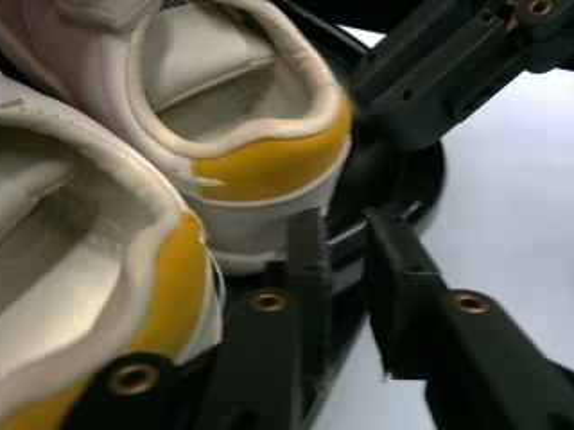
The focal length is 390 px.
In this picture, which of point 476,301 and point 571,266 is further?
point 571,266

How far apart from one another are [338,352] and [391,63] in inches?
6.13

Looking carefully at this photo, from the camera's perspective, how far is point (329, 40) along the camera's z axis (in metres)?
0.197

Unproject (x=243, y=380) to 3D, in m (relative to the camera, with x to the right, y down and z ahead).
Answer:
(-0.006, 0.022, 0.052)

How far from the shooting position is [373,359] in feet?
0.722

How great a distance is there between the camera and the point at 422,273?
7.1cm

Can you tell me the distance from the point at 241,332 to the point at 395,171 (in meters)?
0.133

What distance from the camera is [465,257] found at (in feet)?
0.826

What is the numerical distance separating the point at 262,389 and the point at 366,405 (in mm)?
181

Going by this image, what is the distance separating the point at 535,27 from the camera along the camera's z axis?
0.105 meters

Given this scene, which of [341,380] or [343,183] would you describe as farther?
[341,380]

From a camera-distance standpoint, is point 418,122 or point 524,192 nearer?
point 418,122

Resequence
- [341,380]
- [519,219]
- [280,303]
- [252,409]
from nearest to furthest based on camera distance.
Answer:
[252,409] → [280,303] → [341,380] → [519,219]

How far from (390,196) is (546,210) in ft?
0.561

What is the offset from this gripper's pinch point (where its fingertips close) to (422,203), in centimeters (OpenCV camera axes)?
(3.9, -1.2, 4.4)

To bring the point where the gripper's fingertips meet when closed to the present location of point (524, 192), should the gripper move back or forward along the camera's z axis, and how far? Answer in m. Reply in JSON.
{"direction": "forward", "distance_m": 0.165}

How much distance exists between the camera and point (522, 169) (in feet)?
0.959

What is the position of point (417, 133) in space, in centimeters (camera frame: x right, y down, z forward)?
(4.3, -2.7, 12.5)

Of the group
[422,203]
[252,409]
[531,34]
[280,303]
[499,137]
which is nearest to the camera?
[252,409]

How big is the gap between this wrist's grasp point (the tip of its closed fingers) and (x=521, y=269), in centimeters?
18.9

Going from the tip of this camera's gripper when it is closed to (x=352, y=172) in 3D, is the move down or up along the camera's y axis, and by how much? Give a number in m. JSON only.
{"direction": "up", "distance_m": 0.027}

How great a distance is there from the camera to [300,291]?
7.5 centimetres

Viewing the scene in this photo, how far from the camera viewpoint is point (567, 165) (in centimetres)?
28.9

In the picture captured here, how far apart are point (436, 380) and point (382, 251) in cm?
2.8

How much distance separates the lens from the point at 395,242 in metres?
0.084

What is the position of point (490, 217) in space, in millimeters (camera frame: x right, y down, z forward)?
(145, 2, 268)

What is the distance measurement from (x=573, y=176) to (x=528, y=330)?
140 mm
